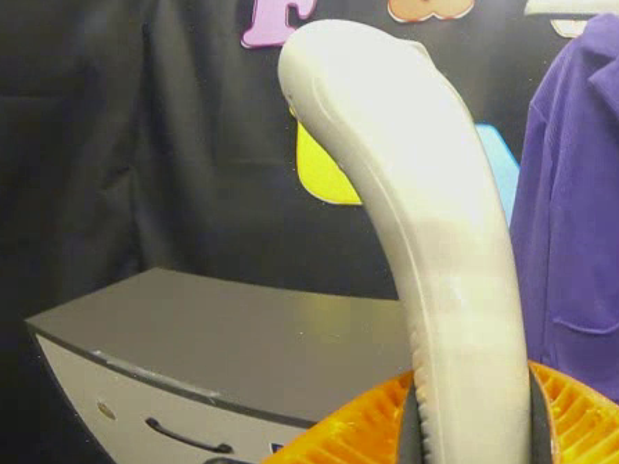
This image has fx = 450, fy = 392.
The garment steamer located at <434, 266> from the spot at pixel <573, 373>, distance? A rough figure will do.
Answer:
41 centimetres
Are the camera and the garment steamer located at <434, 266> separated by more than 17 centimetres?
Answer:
No
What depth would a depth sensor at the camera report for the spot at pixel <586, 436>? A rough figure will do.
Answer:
8 centimetres
